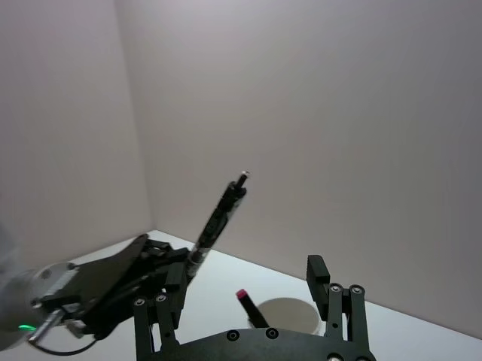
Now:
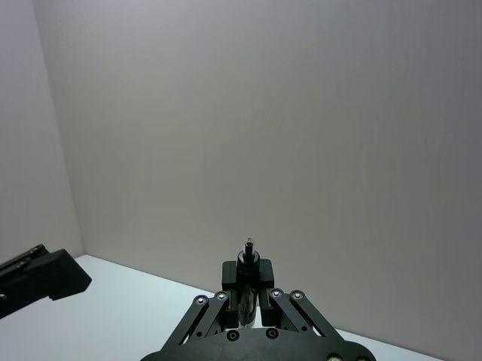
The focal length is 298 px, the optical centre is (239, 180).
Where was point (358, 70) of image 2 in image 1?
[374, 87]
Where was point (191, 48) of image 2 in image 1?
[234, 58]
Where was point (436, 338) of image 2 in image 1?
[427, 305]
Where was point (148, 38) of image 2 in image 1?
[197, 47]
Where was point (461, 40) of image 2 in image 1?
[457, 70]
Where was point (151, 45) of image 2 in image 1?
[200, 53]
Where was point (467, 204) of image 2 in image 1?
[457, 200]
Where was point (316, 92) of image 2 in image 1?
[339, 102]
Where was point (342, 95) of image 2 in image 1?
[360, 107]
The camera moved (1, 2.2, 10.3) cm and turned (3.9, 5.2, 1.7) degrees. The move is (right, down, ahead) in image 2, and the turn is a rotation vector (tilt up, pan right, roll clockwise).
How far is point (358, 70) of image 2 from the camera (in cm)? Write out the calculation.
Same point in image 1: (374, 87)
Lens distortion: small
Corrected for the turn = (374, 87) rotated by (-3.9, -5.2, -1.7) degrees = (338, 108)
Parallax in y = 108 − 70 = 38 px
Pixels from centre = 108 − 180 = -72 px
Depth = (focal length × move down − pixels from centre × move ahead) ÷ parallax = (298 × 2.2 − (-72) × 10.3) ÷ 38 = (655.6 − (-741.6)) ÷ 38 = 1397.2 ÷ 38 = 36.8 cm
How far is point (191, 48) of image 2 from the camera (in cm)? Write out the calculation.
Same point in image 1: (234, 58)
Lens distortion: small
Corrected for the turn = (234, 58) rotated by (-3.9, -5.2, -1.7) degrees = (204, 81)
Parallax in y = 81 − 48 = 33 px
Pixels from centre = 81 − 180 = -99 px
Depth = (focal length × move down − pixels from centre × move ahead) ÷ parallax = (298 × 2.2 − (-99) × 10.3) ÷ 33 = (655.6 − (-1019.7)) ÷ 33 = 1675.3 ÷ 33 = 50.8 cm
